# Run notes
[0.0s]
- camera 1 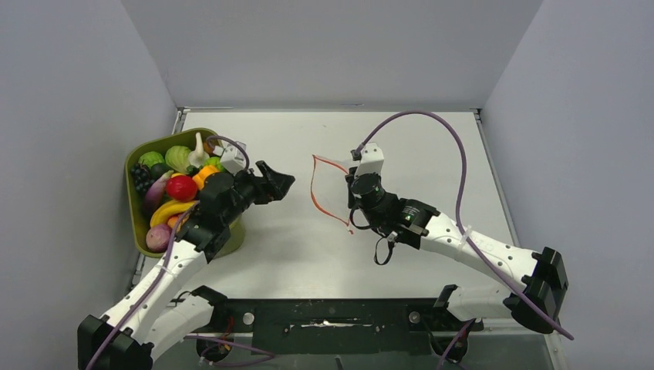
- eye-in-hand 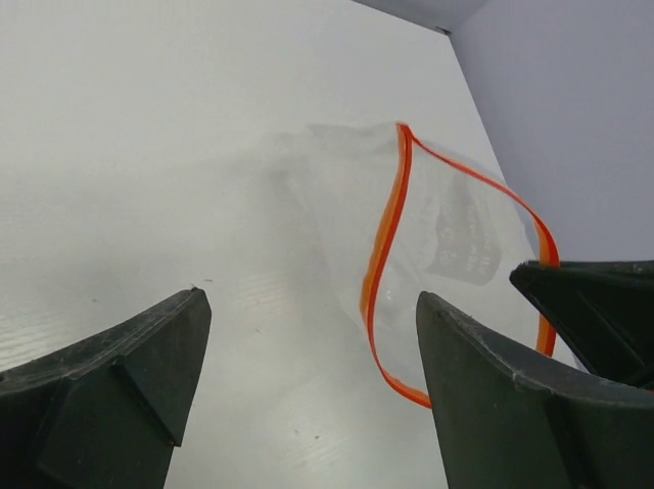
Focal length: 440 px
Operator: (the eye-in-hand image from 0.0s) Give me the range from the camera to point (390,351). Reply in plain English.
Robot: The distance from the camera to point (390,351) is 48.4cm.
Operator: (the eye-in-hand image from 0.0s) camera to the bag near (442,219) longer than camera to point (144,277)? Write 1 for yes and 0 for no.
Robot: 1
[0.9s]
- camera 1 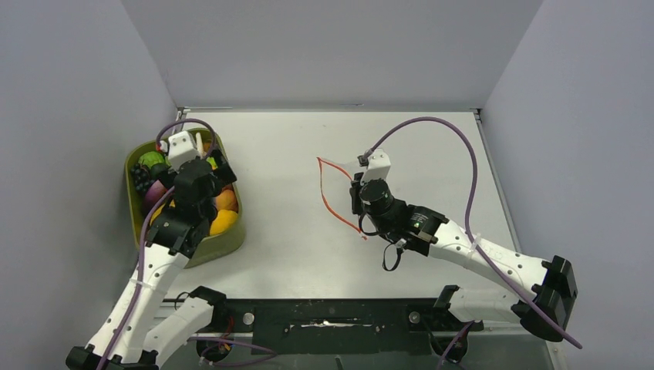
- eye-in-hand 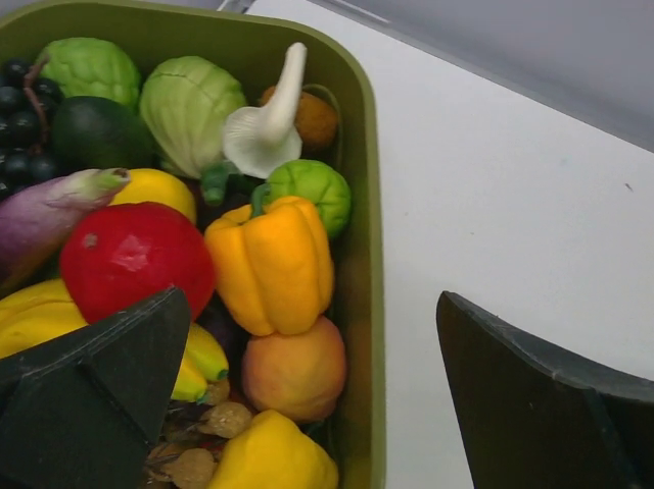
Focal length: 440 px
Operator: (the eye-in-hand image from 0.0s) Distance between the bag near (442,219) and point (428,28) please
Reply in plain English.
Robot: distance from the bag near (442,219) to point (428,28) is roughly 44.2cm
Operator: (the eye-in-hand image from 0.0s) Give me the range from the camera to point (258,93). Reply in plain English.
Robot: Point (258,93) lies at roughly 49.2cm from the camera.
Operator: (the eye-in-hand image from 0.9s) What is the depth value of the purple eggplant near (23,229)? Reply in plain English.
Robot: The depth of the purple eggplant near (23,229) is 23.2cm.
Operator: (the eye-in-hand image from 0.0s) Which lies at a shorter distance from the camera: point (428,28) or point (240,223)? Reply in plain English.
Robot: Comparing how far point (428,28) and point (240,223) are from the camera, the nearer is point (240,223).
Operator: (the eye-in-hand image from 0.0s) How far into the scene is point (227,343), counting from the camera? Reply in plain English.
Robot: The scene depth at point (227,343) is 37.3cm.
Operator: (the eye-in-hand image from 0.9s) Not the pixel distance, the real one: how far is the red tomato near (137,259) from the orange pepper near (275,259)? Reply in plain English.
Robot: The distance of the red tomato near (137,259) from the orange pepper near (275,259) is about 7.3cm.
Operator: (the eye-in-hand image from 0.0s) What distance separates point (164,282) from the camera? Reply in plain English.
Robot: The camera sees point (164,282) at a depth of 35.8cm.
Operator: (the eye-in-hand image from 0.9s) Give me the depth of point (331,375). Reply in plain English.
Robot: Seen from the camera, point (331,375) lies at a depth of 28.1cm.
